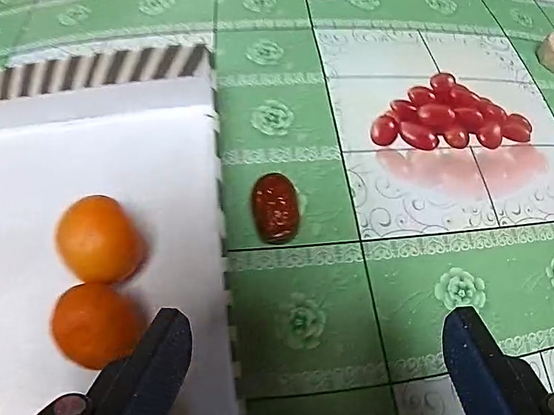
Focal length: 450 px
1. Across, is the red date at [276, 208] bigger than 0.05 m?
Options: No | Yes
No
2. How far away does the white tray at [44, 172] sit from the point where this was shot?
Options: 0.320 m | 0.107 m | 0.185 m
0.185 m
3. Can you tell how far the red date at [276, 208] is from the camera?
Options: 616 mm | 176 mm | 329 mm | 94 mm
176 mm
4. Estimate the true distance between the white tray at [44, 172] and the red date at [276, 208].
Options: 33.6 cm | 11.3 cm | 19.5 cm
11.3 cm
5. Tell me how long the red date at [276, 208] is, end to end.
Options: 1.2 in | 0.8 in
1.2 in
